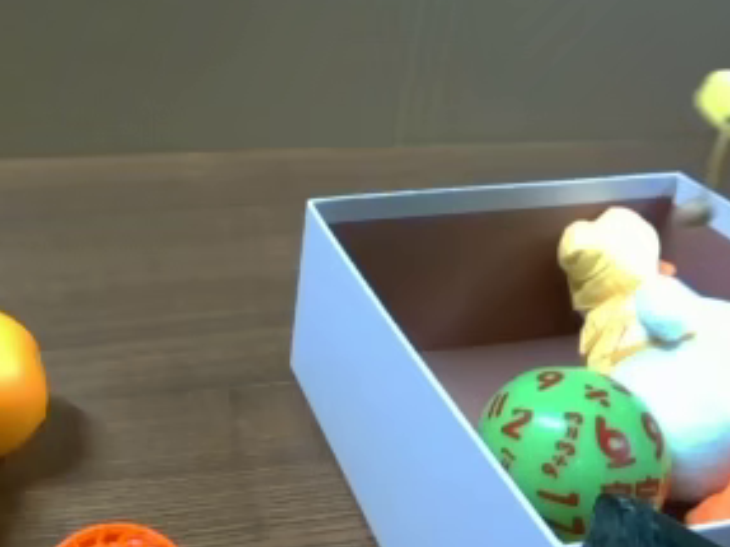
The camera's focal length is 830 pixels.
Q: When you look at this photo, can you tell me which of the two, the surface at (x=26, y=515) or the surface at (x=158, y=237), is positioned farther away from the camera that took it? Format: JSON
A: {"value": "surface at (x=158, y=237)"}
Q: What depth would a depth sensor at the camera report for the surface at (x=555, y=161) (centimetres)? Format: JSON
A: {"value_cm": 68.7}
Q: Give me the direct distance from the surface at (x=26, y=515) to the surface at (x=662, y=220). Use centimetres. Format: JSON
A: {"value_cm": 32.4}
Q: Judging from the image, how far is the surface at (x=158, y=237) from the surface at (x=268, y=57) (centimetres)? Format: JSON
A: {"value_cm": 18.2}
Q: The surface at (x=268, y=57) farther than the surface at (x=100, y=530) by (centimetres)? Format: JSON
A: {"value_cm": 33.0}
Q: How far off is the surface at (x=662, y=220) from whoever took this picture (centimetres)? Format: JSON
A: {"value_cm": 43.5}
